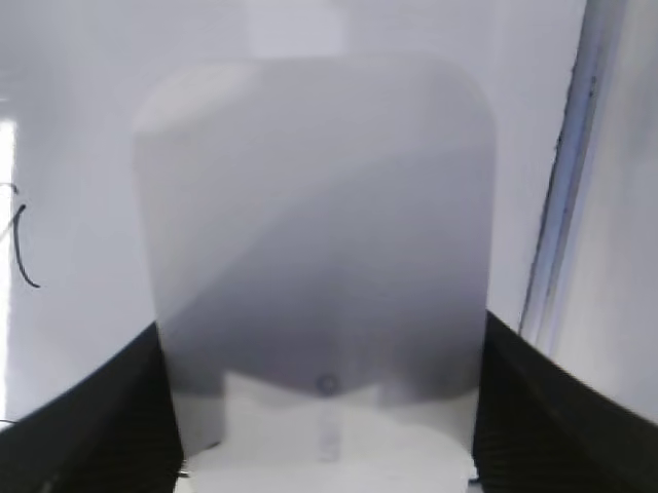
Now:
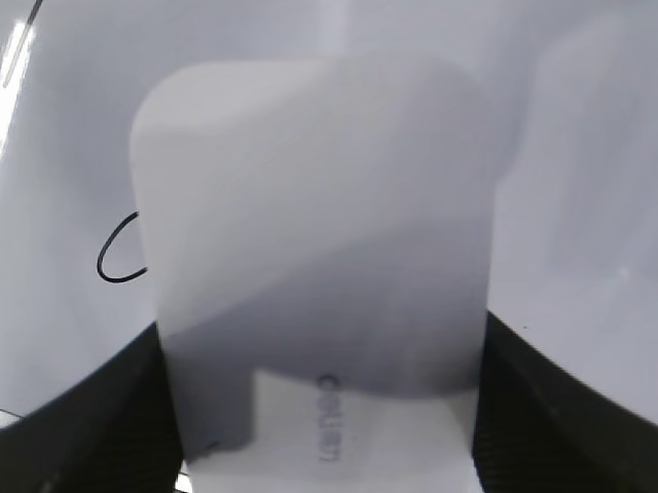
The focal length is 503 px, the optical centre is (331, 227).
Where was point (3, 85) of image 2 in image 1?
out of view
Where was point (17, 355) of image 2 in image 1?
out of view
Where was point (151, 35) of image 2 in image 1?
out of view
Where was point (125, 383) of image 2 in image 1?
on the gripper
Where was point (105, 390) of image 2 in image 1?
on the gripper
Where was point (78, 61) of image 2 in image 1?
out of view
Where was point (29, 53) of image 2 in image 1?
out of view
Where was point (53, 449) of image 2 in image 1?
on the gripper
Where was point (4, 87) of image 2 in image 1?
out of view
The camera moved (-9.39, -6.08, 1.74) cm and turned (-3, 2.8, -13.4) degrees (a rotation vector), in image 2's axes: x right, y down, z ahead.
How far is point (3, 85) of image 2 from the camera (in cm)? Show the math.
Match in image 1: out of view, so can't triangulate
Depth ≈ 22.6 cm
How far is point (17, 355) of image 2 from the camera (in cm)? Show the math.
Match in image 1: out of view, so can't triangulate
Depth ≈ 25.4 cm
